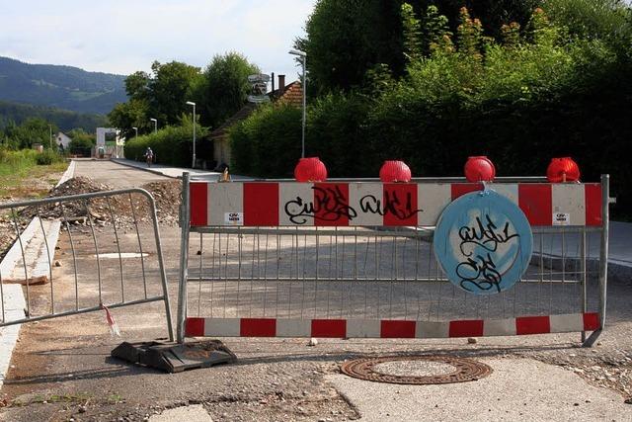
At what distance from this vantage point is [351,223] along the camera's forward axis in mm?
6641

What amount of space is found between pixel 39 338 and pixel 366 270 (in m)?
5.19

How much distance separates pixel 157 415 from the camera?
504 centimetres

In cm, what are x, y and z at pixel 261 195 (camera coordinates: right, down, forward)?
(-43, -12, 671)

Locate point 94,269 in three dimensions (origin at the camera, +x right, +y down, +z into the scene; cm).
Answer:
(-314, 82, 1209)

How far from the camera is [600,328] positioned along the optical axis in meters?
6.95

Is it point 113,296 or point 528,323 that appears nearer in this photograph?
point 528,323

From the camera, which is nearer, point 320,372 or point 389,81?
point 320,372

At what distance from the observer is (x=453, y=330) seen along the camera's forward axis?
6652 mm

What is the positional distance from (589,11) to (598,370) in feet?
128

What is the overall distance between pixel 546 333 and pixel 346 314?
198cm

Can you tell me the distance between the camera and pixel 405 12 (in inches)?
1113

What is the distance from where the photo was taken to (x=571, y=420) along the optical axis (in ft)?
16.0

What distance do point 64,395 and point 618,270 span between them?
757cm

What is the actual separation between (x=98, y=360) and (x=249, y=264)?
5.56 meters

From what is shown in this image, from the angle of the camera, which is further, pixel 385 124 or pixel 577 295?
pixel 385 124

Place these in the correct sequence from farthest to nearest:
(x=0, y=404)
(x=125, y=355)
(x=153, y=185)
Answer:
(x=153, y=185) → (x=125, y=355) → (x=0, y=404)

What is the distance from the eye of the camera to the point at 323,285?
9.91m

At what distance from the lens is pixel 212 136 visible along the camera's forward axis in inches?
3034

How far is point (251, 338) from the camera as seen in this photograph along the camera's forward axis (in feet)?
23.4

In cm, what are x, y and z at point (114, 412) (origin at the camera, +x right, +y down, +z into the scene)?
(-121, 120, 511)

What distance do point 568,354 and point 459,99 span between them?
15.4 meters

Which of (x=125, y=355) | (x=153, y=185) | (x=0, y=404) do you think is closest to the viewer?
(x=0, y=404)
